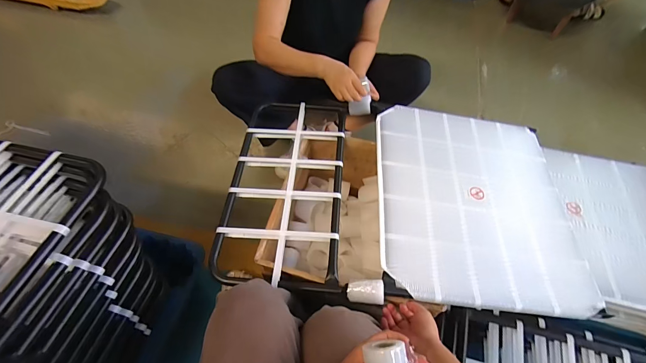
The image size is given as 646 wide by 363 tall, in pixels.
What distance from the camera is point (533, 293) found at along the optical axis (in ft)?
2.132

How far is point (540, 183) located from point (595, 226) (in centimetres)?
16.0

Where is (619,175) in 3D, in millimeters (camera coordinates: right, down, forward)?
(840, -16, 916)

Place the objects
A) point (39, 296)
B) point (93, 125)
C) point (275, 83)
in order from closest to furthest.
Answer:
point (39, 296)
point (275, 83)
point (93, 125)

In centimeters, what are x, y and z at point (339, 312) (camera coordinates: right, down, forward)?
(2.7, 21.5, 52.9)

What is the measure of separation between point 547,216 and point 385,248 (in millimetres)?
434

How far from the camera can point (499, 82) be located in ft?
5.298

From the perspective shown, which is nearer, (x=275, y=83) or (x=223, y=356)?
(x=223, y=356)

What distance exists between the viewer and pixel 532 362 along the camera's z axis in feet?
2.314

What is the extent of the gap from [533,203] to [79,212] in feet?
3.122

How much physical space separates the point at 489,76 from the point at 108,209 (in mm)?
1713

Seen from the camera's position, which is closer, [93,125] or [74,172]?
[74,172]

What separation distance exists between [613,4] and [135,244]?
276.0 cm

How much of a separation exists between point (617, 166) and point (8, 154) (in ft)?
4.851

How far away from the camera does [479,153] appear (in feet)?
2.831

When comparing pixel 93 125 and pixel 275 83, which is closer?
pixel 275 83

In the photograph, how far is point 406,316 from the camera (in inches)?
24.26

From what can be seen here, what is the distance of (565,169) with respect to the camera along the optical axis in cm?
90.5

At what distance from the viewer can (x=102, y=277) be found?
0.597 m

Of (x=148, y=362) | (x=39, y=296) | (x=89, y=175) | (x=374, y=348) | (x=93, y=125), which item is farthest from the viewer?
(x=93, y=125)

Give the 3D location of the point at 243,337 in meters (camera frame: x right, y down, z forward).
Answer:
(-0.108, 0.213, 0.441)

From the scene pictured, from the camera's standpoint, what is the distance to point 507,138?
90.6cm

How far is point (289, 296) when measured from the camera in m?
0.634
